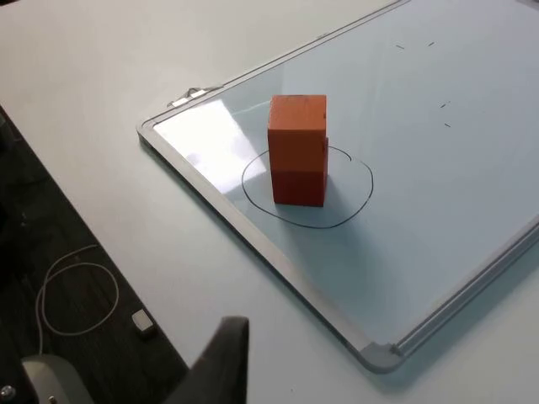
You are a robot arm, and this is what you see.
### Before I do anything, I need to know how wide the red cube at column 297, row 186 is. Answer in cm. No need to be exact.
5cm.

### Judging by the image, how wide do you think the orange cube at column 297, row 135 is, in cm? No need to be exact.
5cm.

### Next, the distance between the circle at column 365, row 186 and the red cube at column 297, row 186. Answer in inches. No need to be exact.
3in.

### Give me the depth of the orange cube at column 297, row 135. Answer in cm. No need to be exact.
44cm.

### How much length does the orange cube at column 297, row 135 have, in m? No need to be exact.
0.11m.

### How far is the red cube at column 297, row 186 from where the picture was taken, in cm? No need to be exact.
49cm.

